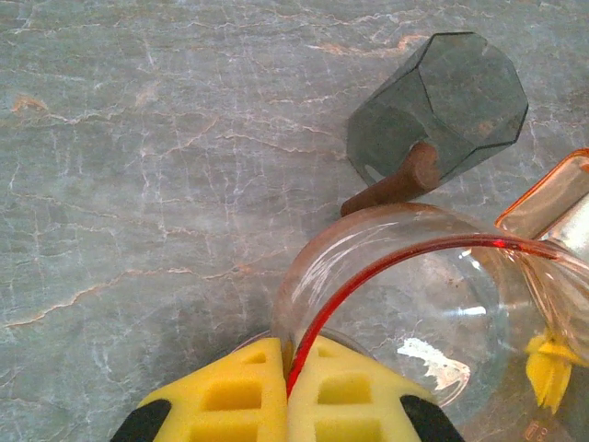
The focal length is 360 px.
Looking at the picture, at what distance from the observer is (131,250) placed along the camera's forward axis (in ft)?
0.770

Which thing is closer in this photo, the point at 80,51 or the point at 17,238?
the point at 17,238

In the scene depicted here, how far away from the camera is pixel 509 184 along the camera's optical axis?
340mm

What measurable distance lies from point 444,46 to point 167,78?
7.62 inches

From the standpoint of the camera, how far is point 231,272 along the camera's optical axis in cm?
24.9

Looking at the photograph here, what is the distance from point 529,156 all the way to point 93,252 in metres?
0.394

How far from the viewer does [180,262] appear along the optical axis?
0.242 metres

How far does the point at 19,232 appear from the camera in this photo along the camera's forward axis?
8.64 inches

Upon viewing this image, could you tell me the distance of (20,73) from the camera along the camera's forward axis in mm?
241

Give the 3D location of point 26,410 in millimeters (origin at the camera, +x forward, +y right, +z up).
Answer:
(200, -147, -105)

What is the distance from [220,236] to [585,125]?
16.26 inches

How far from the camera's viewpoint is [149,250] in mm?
238

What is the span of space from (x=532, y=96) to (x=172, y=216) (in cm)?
38.3

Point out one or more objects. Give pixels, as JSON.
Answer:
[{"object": "orange dripper", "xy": [395, 277]}]

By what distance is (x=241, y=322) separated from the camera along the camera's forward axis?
244 millimetres

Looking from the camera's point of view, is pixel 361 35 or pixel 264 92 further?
pixel 361 35

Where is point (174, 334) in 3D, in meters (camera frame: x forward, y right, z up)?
(0.230, -0.074, -0.072)
